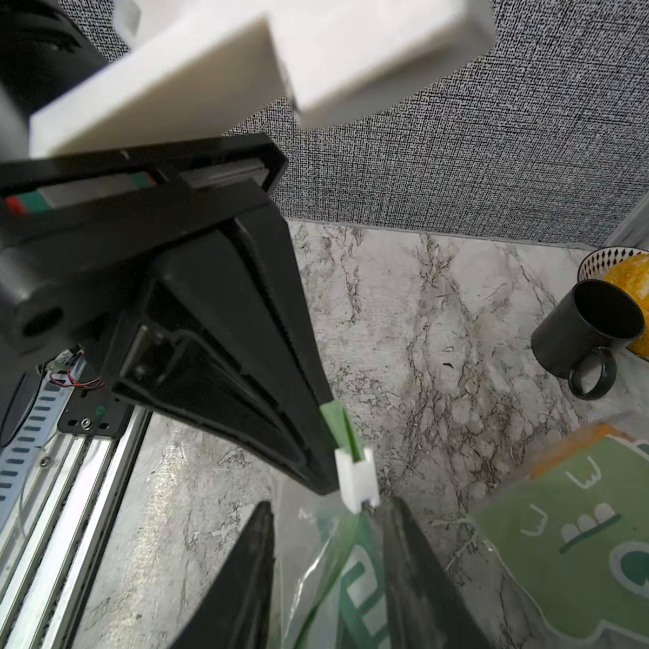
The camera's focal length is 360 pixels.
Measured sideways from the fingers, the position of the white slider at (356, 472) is 0.6 centimetres to the right.
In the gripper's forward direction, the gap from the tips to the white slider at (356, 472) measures 0.7 centimetres.
